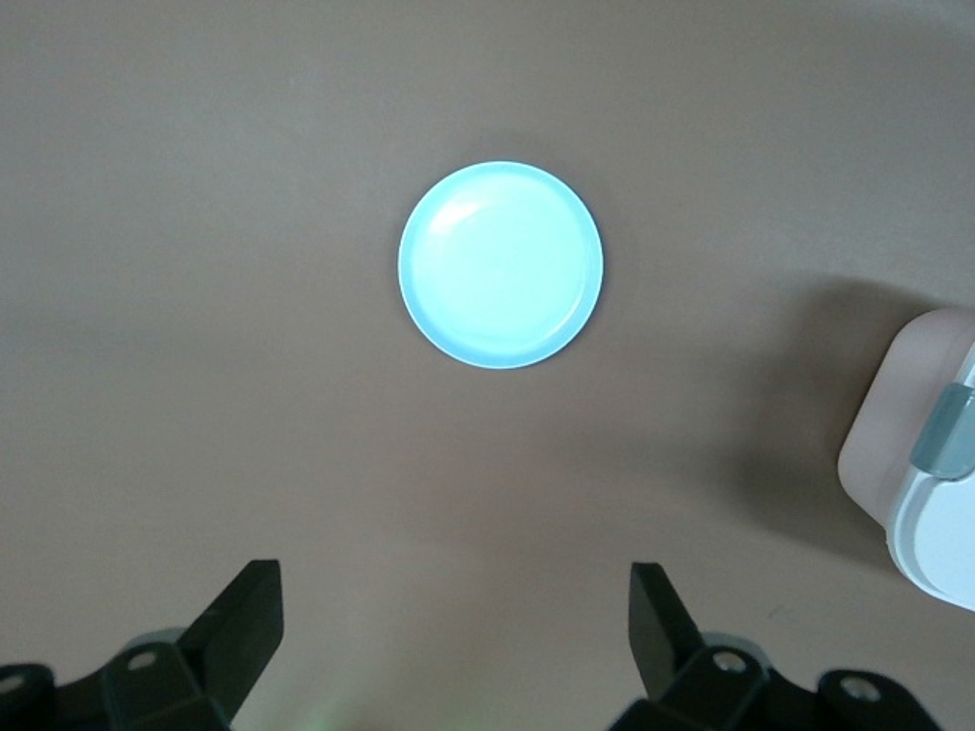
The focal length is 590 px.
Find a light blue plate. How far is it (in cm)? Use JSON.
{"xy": [498, 247], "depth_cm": 54.4}
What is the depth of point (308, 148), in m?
0.543
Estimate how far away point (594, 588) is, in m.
0.611
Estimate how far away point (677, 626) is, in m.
0.119
